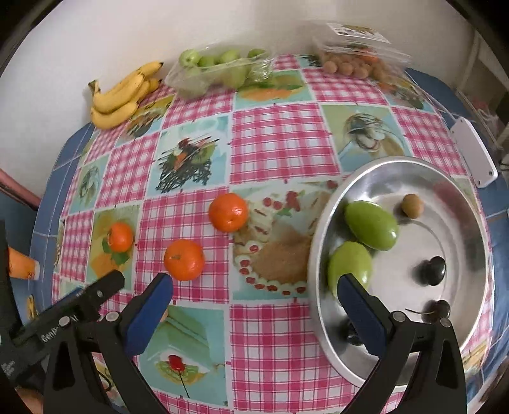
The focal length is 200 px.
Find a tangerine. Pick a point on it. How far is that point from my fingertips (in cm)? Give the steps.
Where the fingertips would meet: at (255, 272), depth ≈ 12.9 cm
Tangerine: at (228, 211), depth ≈ 16.6 cm
Forward = object depth - fingertip depth = 16.6 - 12.9 = 3.7 cm
Right of the fingertips ≈ -2.2 cm
Down from the fingertips ≈ -4.2 cm
Straight-line distance = √(forward² + right² + down²) = √(3.7² + (-2.2)² + (-4.2)²) = 6.0 cm
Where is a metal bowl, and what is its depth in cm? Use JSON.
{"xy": [386, 177], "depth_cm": 16.1}
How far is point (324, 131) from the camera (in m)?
0.21
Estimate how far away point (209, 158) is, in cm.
22.9
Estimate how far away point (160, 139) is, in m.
0.26
